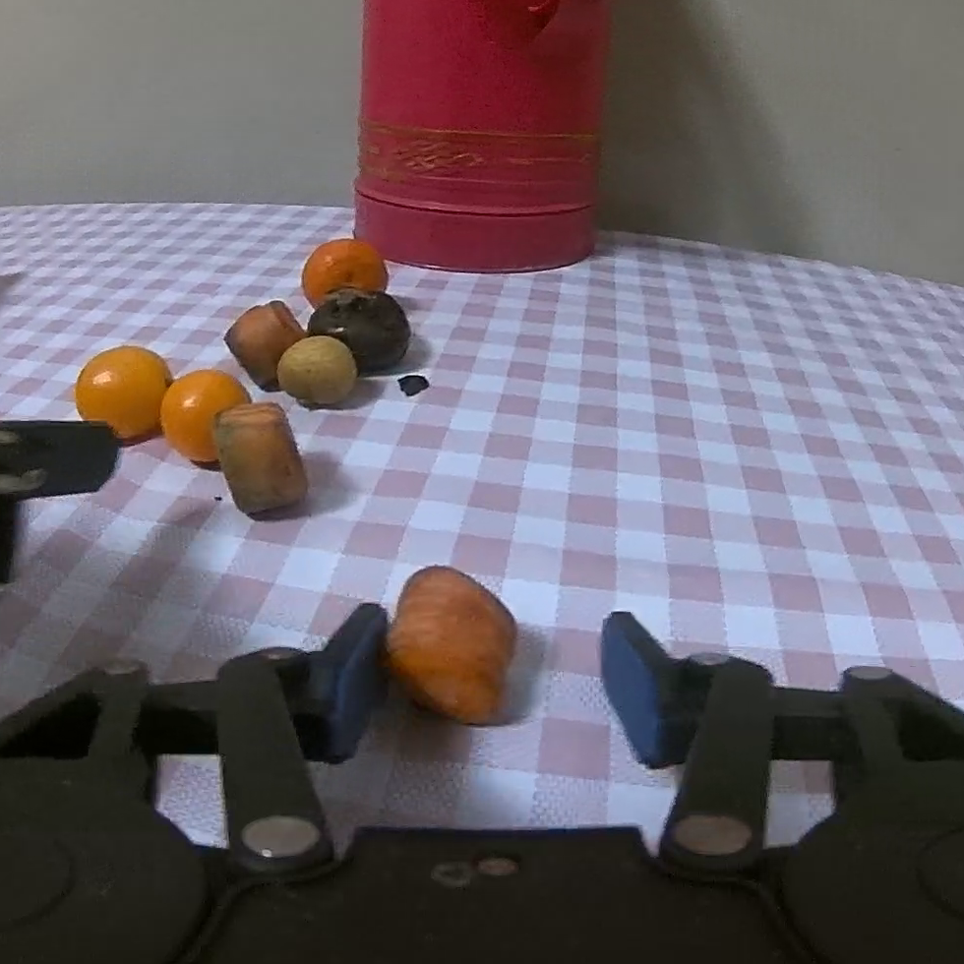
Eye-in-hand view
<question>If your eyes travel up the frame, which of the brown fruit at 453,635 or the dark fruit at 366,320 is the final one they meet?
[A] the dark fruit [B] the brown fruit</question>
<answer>[A]</answer>
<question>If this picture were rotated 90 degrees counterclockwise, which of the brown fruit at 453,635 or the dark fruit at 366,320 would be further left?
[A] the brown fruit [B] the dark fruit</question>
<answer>[B]</answer>
